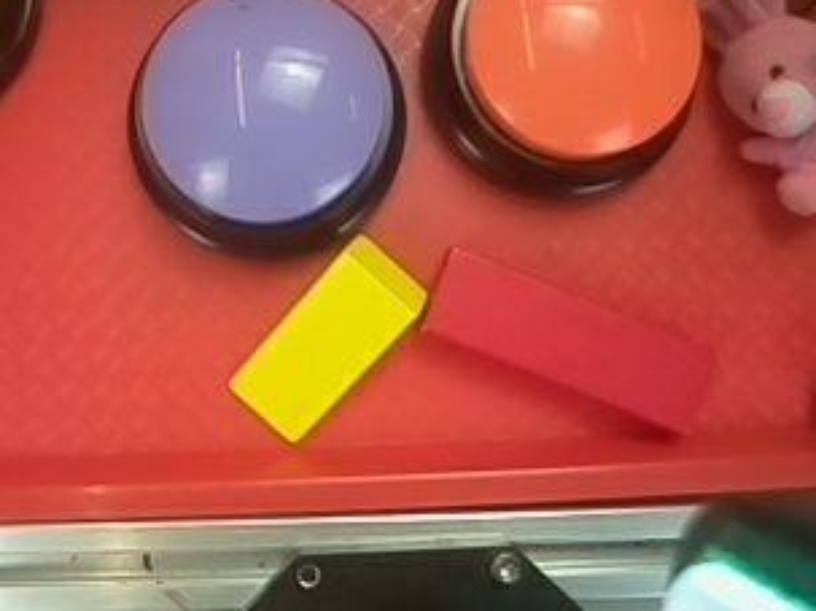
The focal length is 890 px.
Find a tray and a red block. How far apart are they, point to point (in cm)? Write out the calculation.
Tray: pixel (12, 448), depth: about 28.3 cm
Red block: pixel (566, 340), depth: about 27.4 cm
Offset in the image plane: about 17.8 cm
Depth offset = 28.3 - 27.4 = 0.9 cm
Straight-line distance = sqrt(offset in the image plane^2 + depth offset^2) = sqrt(17.8^2 + 0.9^2) = 17.8 cm
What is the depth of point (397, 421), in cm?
28.8
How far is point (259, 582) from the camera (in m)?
0.275
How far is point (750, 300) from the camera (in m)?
0.292
